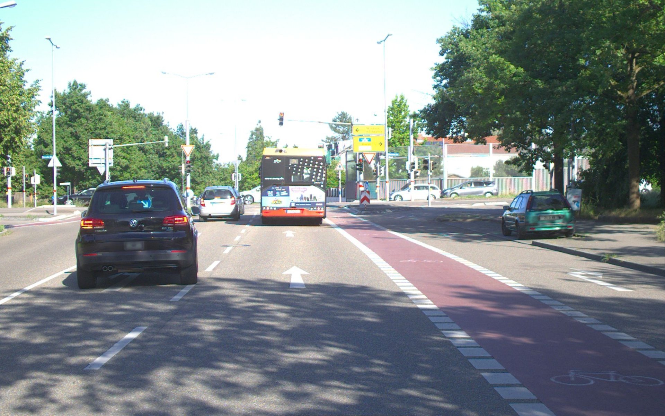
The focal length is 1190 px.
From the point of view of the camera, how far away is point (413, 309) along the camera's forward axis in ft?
49.8

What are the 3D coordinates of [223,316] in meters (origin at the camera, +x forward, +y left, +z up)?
(14.24, 1.28, -1.34)

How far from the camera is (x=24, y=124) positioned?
1838 inches

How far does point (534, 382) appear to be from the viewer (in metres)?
9.60

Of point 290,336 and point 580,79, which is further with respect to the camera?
point 580,79

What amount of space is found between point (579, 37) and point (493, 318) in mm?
25310

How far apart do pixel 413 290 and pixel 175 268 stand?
140 inches

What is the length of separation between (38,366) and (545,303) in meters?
7.94

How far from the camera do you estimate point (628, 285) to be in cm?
1929

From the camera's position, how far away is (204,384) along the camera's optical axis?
9.32 m

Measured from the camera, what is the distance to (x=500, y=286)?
1851cm

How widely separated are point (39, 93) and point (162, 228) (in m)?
32.5

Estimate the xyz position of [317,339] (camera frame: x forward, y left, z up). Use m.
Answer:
(12.17, 0.13, -1.38)

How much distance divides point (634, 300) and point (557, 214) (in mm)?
18449

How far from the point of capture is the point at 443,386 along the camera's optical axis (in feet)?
30.8

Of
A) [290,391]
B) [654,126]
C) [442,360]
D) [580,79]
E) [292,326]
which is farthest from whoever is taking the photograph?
[654,126]

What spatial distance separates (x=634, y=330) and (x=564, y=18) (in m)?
27.0

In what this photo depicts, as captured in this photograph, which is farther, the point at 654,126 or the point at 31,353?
the point at 654,126

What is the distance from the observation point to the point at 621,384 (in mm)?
9505

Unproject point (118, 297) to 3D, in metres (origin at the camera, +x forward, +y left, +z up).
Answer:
(16.94, 3.02, -1.33)

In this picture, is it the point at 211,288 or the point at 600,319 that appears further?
the point at 211,288

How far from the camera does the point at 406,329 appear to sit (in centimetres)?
1303

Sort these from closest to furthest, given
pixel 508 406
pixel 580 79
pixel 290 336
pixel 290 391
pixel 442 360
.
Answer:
pixel 508 406 < pixel 290 391 < pixel 442 360 < pixel 290 336 < pixel 580 79
